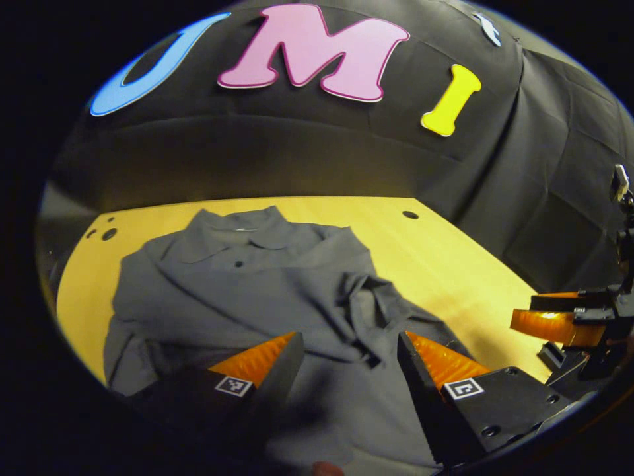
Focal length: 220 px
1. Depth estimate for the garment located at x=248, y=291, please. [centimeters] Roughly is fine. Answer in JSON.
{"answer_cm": 26}
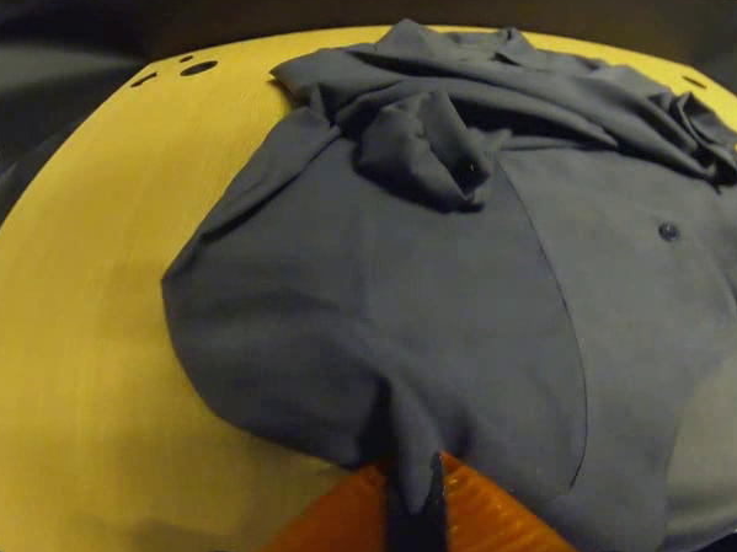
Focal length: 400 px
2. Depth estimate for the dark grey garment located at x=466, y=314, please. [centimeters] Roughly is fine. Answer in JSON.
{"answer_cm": 17}
